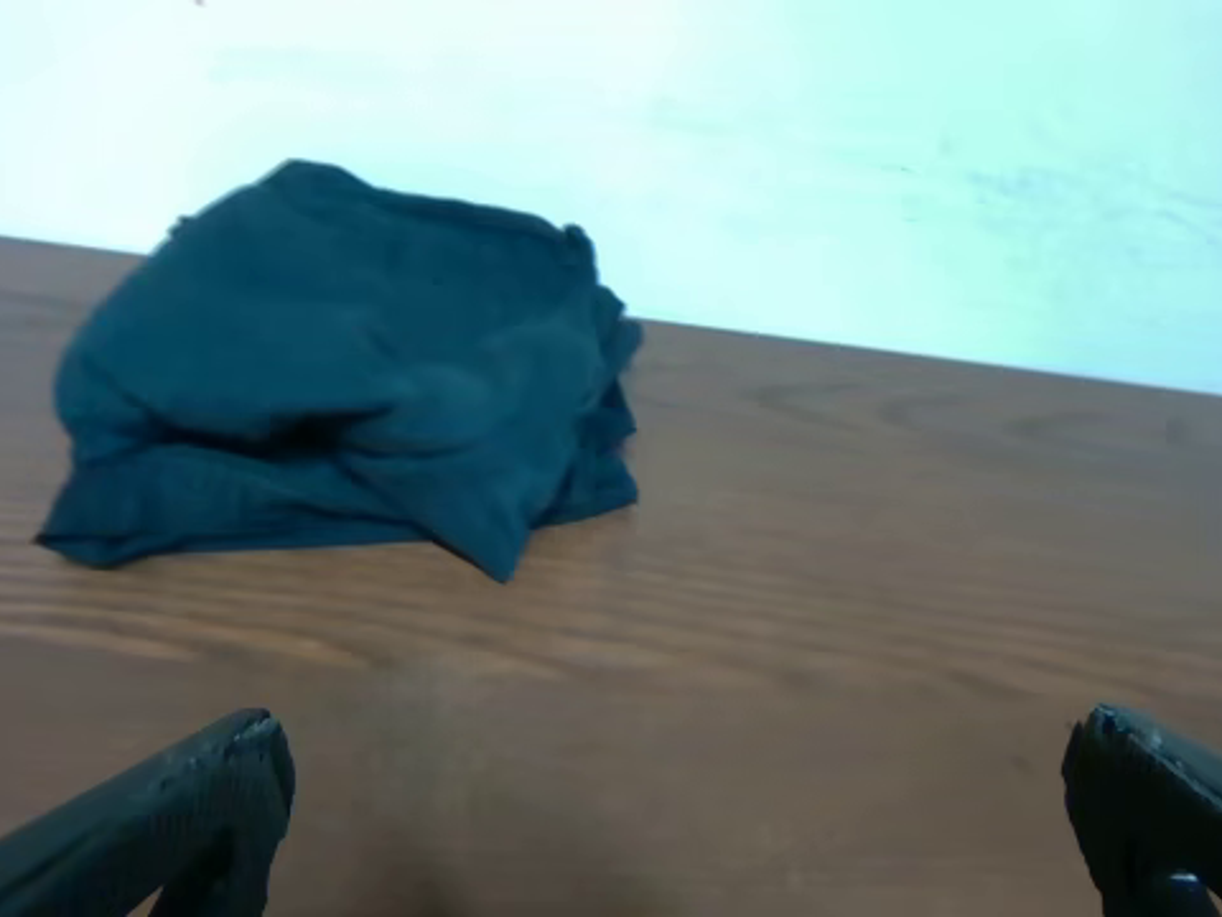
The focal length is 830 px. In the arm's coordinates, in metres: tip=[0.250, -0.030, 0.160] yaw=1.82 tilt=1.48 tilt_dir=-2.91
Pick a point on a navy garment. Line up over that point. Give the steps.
Navy garment: pixel (334, 383)
Where the gripper would land: below the picture
Offset right in the picture ≈ -0.124 m
Offset up in the picture ≈ 0.236 m
Picture right, in the arm's axes = (cos(yaw), sin(yaw)) = (cos(1.82), sin(1.82)) = (-0.247, 0.969)
Picture up, in the arm's axes = (-sin(yaw), cos(yaw)) = (-0.969, -0.247)
Move = offset right × picture right + offset up × picture up = -0.124 × (-0.247, 0.969) + 0.236 × (-0.969, -0.247) = (-0.198, -0.178) m
Target = tip + move = (0.250, -0.030) + (-0.198, -0.178) = (0.052, -0.208) m
Distance to move = √((-0.198)² + (-0.178)²) = 0.266 m
Lined up already (within 0.02 m)? 0.266 ≥ 0.02, so no
